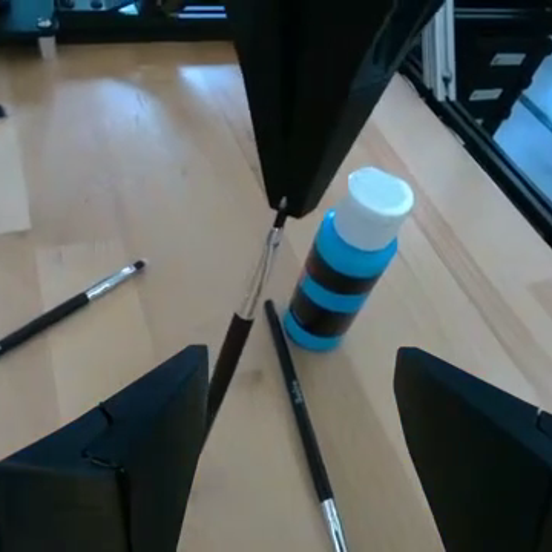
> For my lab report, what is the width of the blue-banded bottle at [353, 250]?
31 millimetres
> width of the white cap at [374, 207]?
24 millimetres
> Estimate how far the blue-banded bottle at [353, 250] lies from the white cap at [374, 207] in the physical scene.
23 millimetres
